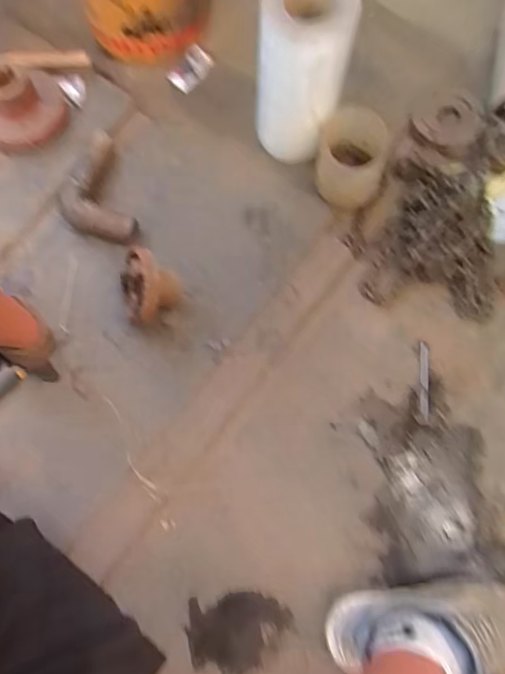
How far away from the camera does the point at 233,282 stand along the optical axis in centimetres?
83.1

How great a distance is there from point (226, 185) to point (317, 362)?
378mm

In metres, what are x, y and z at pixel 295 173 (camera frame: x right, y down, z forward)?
(0.080, -0.308, 0.917)

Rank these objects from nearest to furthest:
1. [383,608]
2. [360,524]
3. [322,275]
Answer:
[383,608] → [360,524] → [322,275]

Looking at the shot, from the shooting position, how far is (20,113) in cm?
89.2

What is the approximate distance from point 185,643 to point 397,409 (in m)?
0.48

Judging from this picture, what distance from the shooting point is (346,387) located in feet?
2.62

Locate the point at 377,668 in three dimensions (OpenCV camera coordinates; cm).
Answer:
(13.3, 35.1, 49.4)

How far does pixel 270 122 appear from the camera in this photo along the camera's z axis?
0.85 m

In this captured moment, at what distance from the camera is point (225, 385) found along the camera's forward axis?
0.79 meters

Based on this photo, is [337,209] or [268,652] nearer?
[268,652]

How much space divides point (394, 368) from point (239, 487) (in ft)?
1.07

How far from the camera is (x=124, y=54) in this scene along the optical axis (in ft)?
3.17

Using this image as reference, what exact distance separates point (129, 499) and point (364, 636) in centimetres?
38.4

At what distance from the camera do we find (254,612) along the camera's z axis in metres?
0.70

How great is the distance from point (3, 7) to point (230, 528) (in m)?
1.18

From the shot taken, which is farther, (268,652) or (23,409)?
(23,409)

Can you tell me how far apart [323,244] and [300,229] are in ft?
0.16

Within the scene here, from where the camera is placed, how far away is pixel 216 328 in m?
0.82

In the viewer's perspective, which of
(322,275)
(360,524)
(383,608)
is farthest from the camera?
(322,275)

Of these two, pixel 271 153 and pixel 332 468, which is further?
pixel 271 153

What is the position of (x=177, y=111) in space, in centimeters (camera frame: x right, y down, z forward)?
(-15.0, -44.9, 96.2)

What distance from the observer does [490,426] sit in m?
0.78
